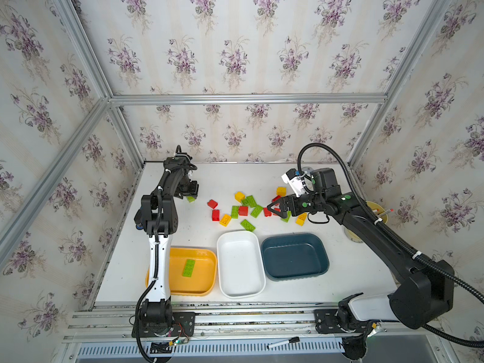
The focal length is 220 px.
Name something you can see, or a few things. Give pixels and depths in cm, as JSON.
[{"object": "long green lego brick", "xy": [189, 264], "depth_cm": 86.7}, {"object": "dark teal plastic tray", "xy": [290, 256], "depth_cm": 91.6}, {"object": "white plastic tray", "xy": [241, 272], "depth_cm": 85.6}]
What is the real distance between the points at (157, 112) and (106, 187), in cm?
42.0
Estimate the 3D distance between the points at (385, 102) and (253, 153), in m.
0.654
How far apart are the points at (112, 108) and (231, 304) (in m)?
0.936
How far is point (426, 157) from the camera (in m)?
0.823
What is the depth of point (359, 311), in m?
0.615
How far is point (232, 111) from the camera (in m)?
1.090
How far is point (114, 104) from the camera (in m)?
0.960
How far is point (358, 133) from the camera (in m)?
1.158
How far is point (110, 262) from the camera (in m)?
0.876
